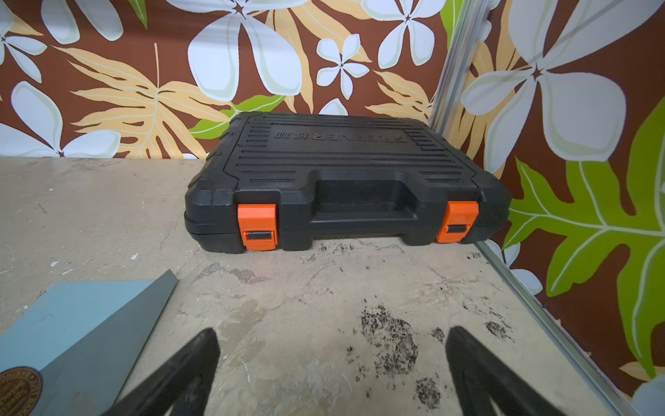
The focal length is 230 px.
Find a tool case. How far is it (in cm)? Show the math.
Pixel: (299, 178)
Edges: (189, 185), (486, 172)
Span in the image = √((486 - 189)² + (185 - 172)²) = 297 px
True span ≈ 35.0 cm
Distance = focal length × true span / span in the image = 230 × 35.0 / 297 = 27.1 cm
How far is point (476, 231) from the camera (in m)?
0.287
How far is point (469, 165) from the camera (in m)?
0.314
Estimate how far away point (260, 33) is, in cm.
38.2
